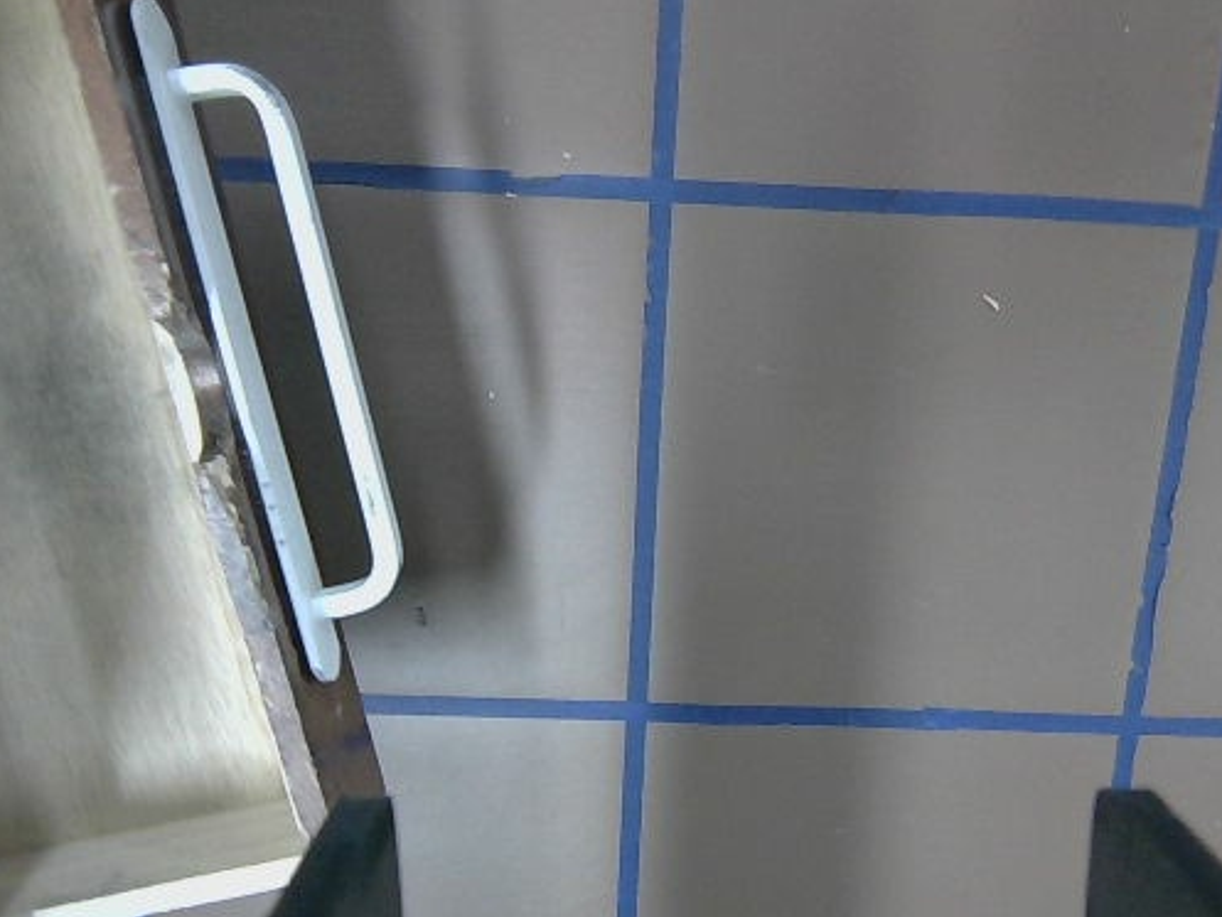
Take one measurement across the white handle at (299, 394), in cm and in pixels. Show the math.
Physical size ~ 16.3 cm
Opposite edges: (211, 65), (358, 611)
Apparent size = sqrt((358 - 211)**2 + (611 - 65)**2) = 565 px
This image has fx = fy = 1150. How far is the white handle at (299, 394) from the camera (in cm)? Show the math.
Depth = focal length * physical size / apparent size = 1150 * 16.3 / 565 = 33.2 cm
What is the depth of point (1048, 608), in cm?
53.8
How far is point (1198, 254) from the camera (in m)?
0.501
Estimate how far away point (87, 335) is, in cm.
37.4
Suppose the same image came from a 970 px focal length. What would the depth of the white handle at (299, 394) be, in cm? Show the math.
Depth = focal length * physical size / apparent size = 970 * 16.3 / 565 = 28.0 cm
